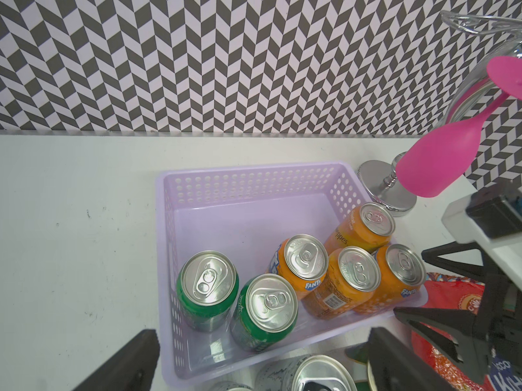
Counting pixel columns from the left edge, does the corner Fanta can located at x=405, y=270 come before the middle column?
no
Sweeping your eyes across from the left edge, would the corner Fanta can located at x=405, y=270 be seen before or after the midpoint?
after
